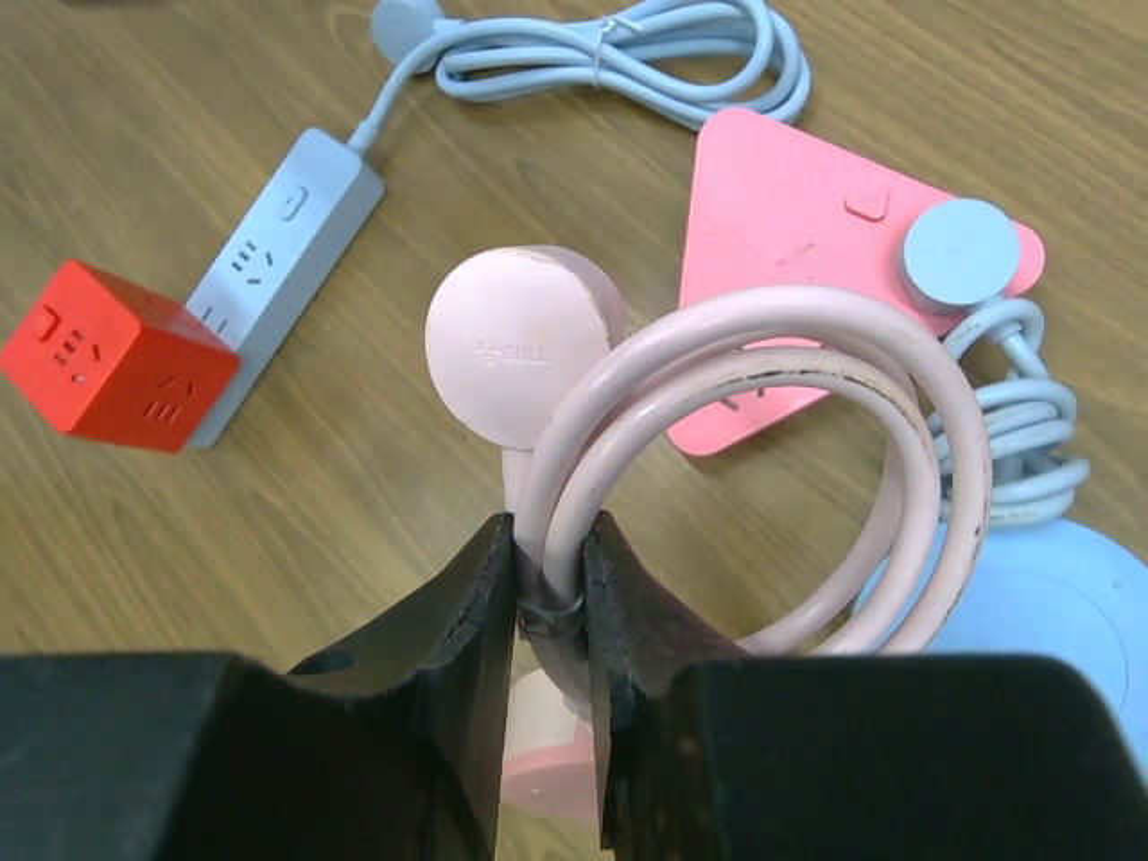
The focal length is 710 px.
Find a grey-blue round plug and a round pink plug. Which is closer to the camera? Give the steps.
Grey-blue round plug: pixel (960, 252), depth ≈ 23.5 cm
Round pink plug: pixel (522, 343), depth ≈ 12.6 cm
Compare the depths: 12.6 < 23.5
Closer: round pink plug
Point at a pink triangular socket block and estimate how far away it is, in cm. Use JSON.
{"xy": [808, 252], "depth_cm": 26.6}
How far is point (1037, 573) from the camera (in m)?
0.227
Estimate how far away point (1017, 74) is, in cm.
28.9
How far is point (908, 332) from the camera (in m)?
0.118
